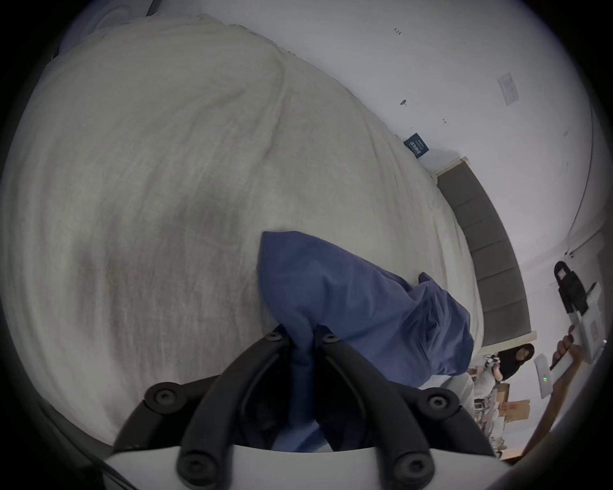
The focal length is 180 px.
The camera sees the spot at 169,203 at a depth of 91 mm.
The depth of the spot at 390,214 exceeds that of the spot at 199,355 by 198 mm.
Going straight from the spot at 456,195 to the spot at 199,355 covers 1326 mm.
